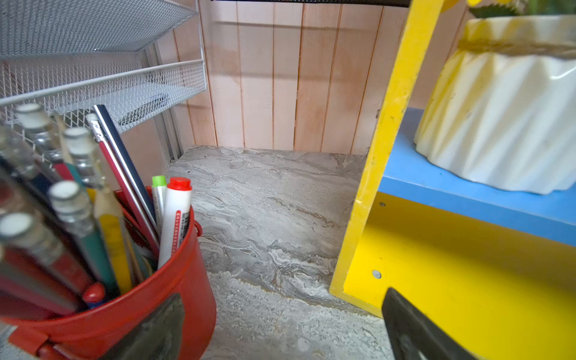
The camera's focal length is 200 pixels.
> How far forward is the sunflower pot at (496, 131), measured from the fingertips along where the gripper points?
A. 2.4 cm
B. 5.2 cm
B
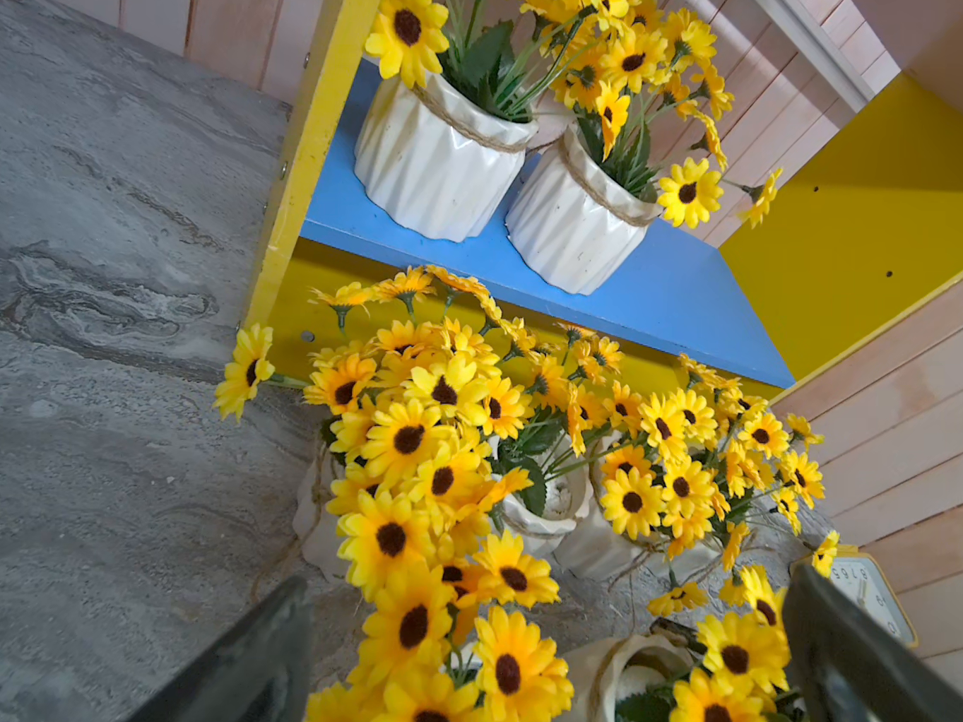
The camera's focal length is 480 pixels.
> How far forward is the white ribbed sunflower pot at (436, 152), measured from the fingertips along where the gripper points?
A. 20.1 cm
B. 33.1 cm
A
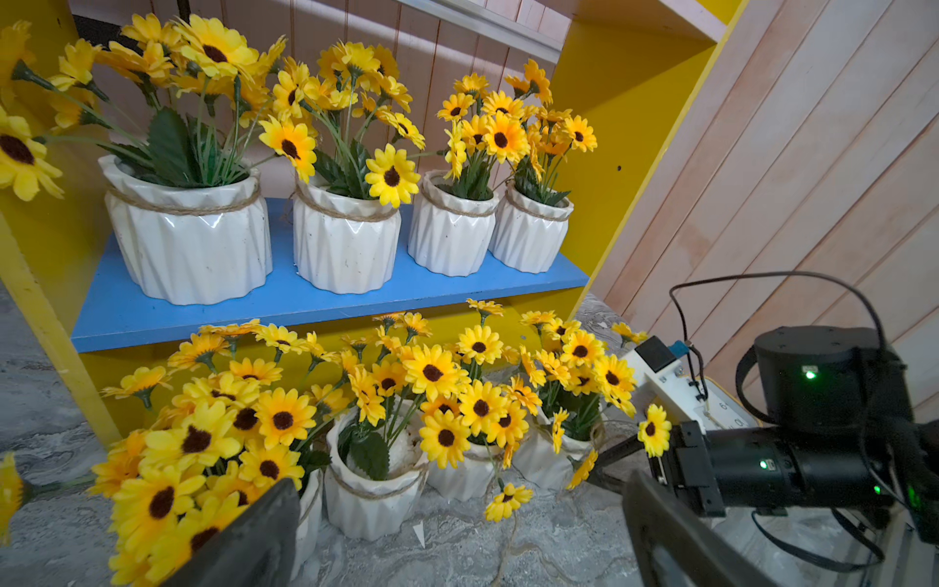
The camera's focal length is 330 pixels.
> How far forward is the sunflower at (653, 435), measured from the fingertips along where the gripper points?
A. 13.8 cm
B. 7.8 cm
A
